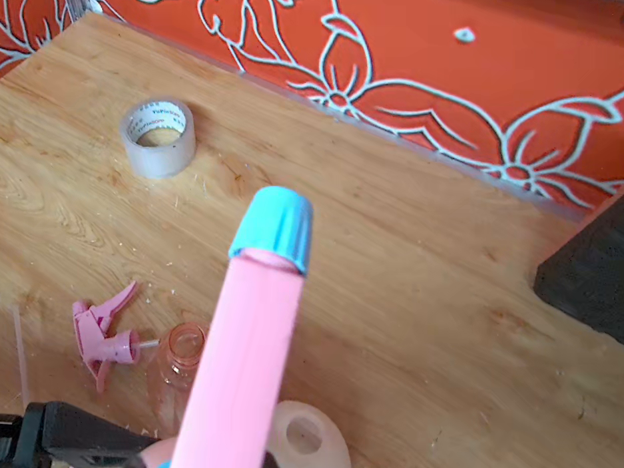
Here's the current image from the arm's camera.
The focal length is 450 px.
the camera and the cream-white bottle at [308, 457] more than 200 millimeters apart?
yes
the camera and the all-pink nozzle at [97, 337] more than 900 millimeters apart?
no
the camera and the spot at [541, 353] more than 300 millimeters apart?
yes
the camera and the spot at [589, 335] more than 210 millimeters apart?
yes
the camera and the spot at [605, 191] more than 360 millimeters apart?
yes
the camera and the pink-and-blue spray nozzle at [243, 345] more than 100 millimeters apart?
no
